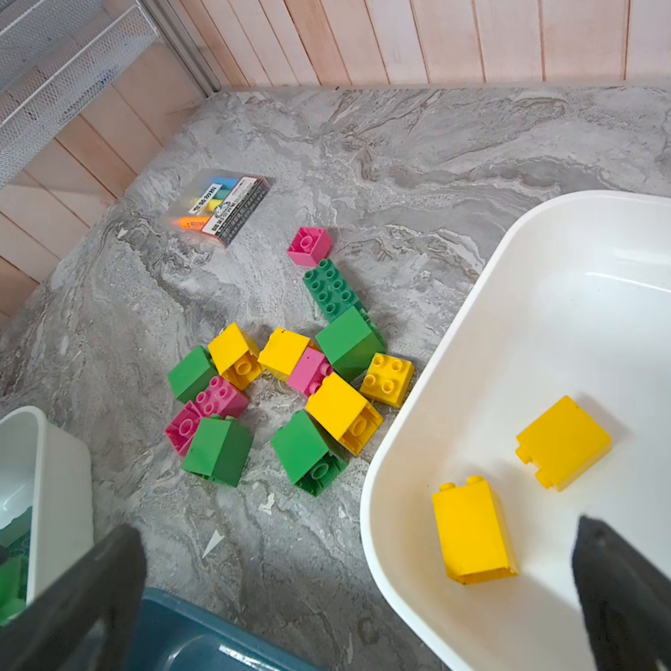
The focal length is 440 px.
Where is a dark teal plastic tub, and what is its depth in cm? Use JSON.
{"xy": [194, 655], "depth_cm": 28.2}
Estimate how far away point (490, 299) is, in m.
0.274
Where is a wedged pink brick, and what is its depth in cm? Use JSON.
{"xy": [312, 371], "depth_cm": 33.0}
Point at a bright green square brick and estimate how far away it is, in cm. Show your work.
Location: (312, 458)
Edge pixels: (280, 428), (332, 481)
Apparent span = sqrt((332 - 280)**2 + (481 - 428)**2) = 74 px
Real span ~ 5.1 cm
Depth = focal length * real span / apparent span = 440 * 5.1 / 74 = 30.3 cm
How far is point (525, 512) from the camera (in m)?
0.249
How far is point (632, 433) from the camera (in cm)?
24.7
